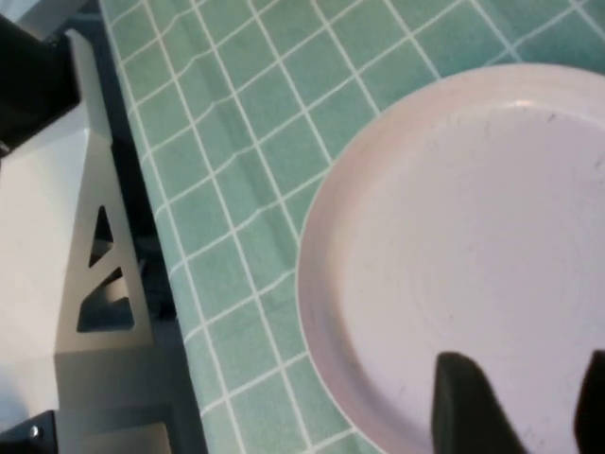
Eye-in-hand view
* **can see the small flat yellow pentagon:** Nope
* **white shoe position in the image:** No white shoe in this image
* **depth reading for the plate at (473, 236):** 301 millimetres
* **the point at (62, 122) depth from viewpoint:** 495 millimetres
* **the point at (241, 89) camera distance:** 415 millimetres
